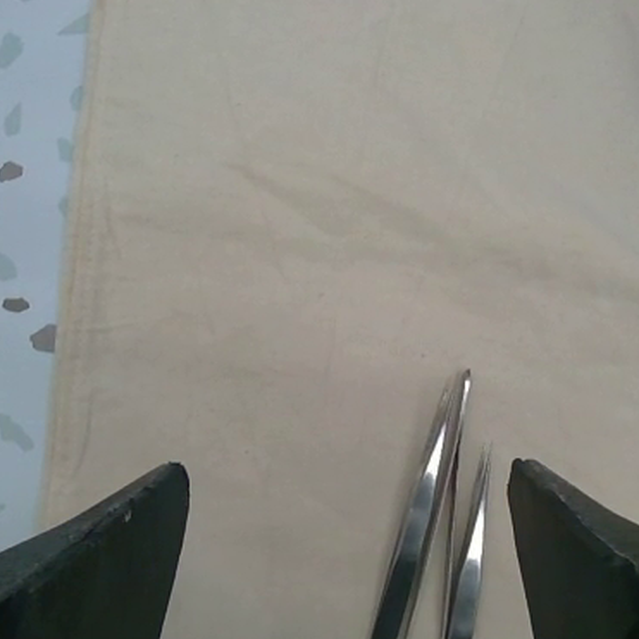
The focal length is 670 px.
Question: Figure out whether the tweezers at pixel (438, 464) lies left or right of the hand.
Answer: right

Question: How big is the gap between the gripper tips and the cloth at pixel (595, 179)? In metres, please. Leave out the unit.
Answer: 0.22

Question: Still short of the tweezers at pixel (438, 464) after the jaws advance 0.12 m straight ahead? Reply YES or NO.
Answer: NO

